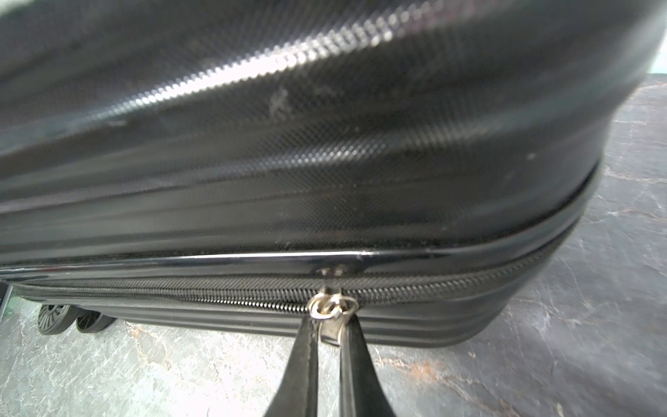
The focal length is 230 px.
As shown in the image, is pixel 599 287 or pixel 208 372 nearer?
pixel 599 287

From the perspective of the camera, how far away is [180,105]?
0.050 meters

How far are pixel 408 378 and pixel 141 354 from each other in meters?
0.241

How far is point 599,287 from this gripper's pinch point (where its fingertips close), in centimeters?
18.1

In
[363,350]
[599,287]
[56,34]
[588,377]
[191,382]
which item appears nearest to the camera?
[56,34]

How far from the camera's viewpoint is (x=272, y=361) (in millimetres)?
180

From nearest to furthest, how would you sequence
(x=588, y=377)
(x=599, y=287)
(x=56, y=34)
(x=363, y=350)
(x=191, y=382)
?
(x=56, y=34) < (x=363, y=350) < (x=588, y=377) < (x=599, y=287) < (x=191, y=382)

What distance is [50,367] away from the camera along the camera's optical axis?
243 mm

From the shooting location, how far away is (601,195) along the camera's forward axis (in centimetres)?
18.6

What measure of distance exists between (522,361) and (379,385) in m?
0.131

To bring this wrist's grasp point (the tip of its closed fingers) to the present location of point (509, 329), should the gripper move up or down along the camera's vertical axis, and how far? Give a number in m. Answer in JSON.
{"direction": "down", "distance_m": 0.025}

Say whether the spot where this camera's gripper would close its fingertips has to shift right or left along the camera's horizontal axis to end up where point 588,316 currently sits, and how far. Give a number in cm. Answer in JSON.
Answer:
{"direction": "right", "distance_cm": 15.7}

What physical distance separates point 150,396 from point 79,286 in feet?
0.363

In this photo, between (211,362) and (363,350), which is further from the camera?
(211,362)

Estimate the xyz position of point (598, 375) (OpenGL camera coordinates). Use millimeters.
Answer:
(145, -86, -126)

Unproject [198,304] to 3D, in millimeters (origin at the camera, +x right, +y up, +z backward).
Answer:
(-70, -51, -126)

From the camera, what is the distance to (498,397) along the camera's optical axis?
0.431 ft

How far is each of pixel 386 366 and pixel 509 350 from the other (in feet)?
0.247

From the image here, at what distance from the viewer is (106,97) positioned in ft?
0.170

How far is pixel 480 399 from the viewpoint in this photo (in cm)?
13.3

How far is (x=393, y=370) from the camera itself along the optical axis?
0.154m

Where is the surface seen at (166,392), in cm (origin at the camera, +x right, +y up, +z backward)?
(-13.2, -14.5, -19.1)

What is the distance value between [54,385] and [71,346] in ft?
0.118

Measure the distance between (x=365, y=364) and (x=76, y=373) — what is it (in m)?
0.325

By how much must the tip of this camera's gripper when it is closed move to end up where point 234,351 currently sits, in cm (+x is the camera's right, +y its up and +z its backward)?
(-7.9, -6.5, -10.0)

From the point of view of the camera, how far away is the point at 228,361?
19.2cm

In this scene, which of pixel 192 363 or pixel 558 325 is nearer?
pixel 558 325
